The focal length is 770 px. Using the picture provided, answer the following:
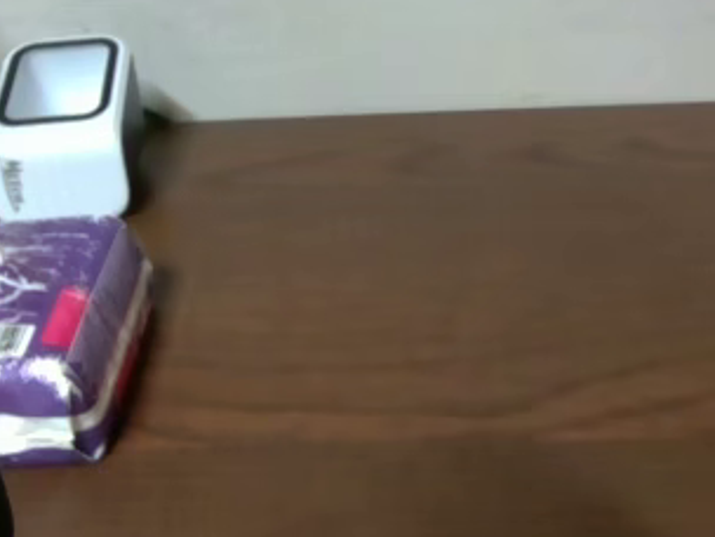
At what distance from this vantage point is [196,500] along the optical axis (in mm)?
303

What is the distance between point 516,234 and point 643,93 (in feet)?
0.77

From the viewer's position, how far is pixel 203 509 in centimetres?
29.8

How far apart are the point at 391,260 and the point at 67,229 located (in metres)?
0.17

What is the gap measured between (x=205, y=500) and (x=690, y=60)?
491 millimetres

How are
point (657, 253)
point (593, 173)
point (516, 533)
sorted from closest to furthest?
point (516, 533) < point (657, 253) < point (593, 173)

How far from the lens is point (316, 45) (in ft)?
1.92

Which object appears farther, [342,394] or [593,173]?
[593,173]

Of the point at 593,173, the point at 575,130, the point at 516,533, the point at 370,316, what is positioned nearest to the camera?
the point at 516,533

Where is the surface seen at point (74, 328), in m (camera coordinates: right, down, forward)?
(-0.115, 0.024, 0.314)

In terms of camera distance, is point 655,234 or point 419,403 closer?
point 419,403

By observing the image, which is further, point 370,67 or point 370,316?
point 370,67

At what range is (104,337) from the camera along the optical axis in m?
0.33

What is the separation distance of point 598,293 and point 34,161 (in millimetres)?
338

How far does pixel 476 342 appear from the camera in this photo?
0.37 m

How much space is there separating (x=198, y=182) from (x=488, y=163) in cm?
20.0

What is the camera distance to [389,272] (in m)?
0.42

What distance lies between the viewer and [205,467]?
316 millimetres

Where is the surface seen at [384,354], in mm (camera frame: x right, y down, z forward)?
(13, 41, 366)

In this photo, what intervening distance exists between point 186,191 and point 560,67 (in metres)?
0.30

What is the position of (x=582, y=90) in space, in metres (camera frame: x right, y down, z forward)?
(0.179, -0.141, 0.597)

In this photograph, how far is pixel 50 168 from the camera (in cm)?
46.6

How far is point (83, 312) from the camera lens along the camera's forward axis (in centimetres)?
32.3
